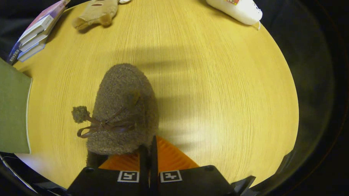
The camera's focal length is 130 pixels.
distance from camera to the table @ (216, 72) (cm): 21.9
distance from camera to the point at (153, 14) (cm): 26.3
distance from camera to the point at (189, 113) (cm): 19.6
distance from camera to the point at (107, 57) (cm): 21.9
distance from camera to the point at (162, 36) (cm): 23.9
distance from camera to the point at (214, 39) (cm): 24.3
